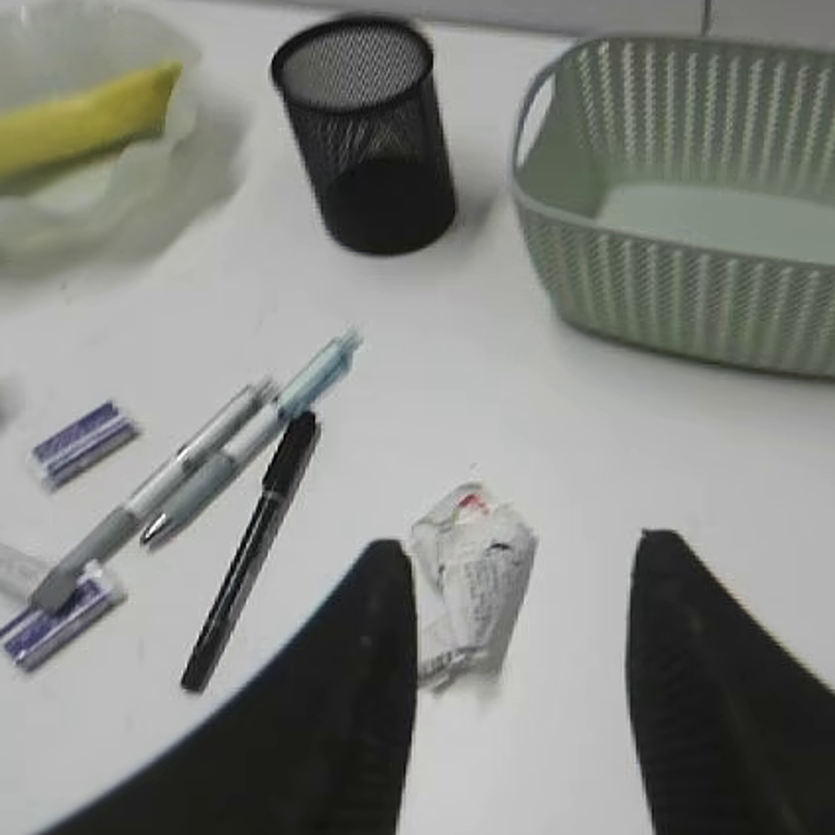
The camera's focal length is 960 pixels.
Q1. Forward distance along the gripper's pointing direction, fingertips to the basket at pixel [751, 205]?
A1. ~422 mm.

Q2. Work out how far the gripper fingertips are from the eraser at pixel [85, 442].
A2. ~388 mm.

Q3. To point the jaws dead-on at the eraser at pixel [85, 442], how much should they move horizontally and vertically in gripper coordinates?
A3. Left by 197 mm, down by 126 mm.

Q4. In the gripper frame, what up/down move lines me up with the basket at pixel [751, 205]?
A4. Down by 43 mm.

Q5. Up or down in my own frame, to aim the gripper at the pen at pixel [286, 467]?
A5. Down.

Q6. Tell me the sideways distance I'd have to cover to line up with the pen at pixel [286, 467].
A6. Left by 103 mm.

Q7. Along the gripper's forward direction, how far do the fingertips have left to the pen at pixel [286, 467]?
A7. ~291 mm.

